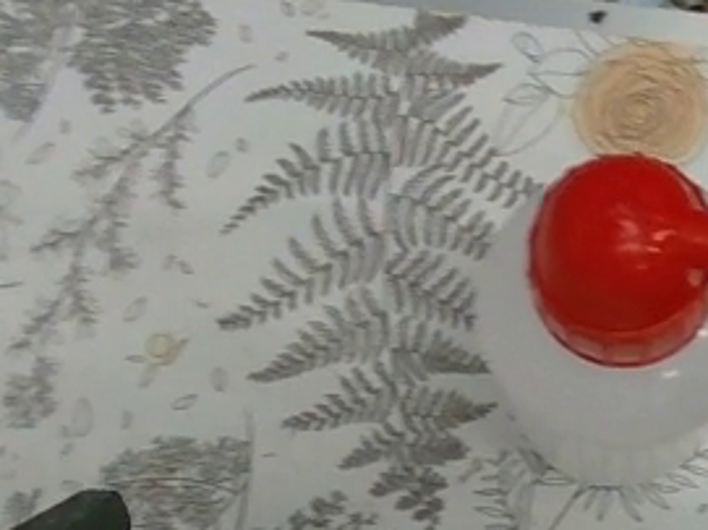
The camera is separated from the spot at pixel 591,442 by 8.9 inches.
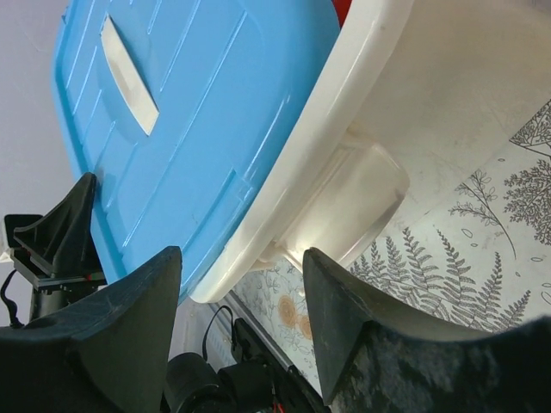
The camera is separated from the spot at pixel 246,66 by 6.6 inches.
